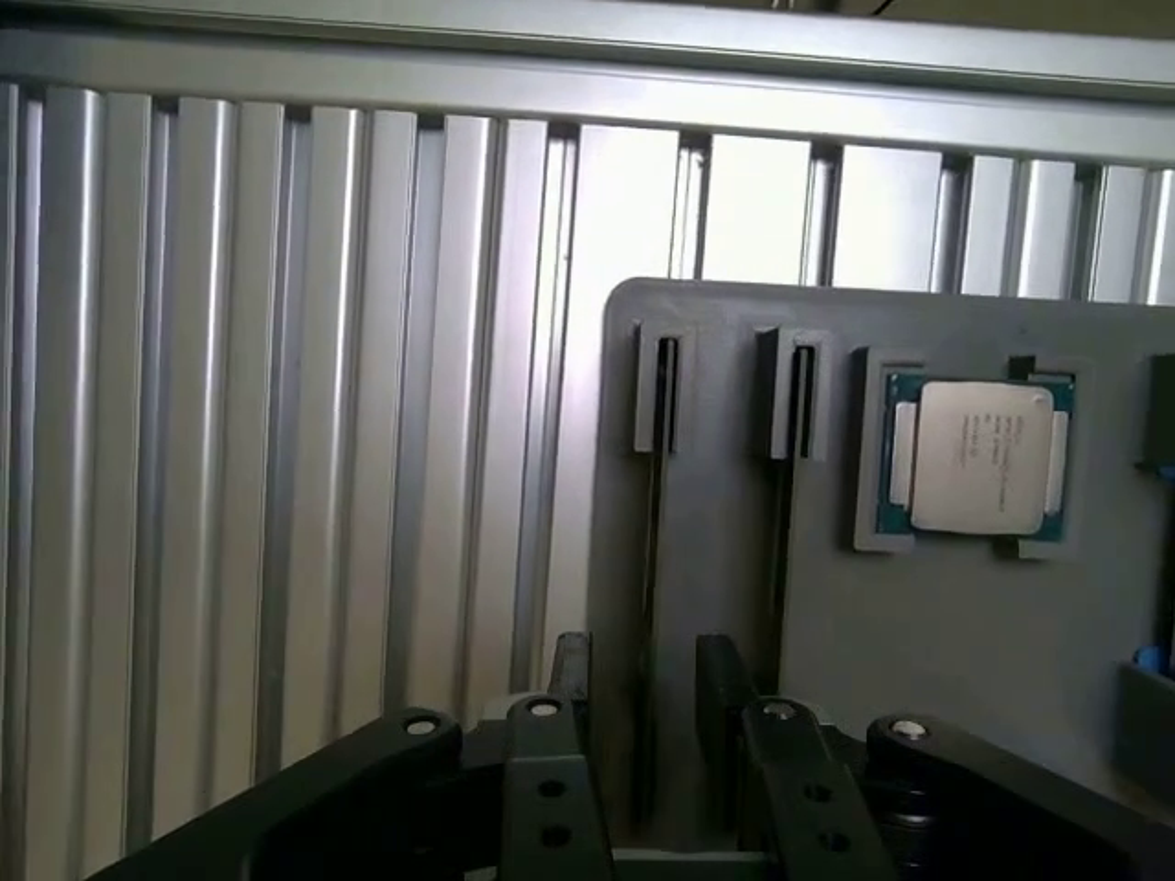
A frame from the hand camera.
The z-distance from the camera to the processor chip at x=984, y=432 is 20 centimeters.
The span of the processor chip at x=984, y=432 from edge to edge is 4 centimeters.
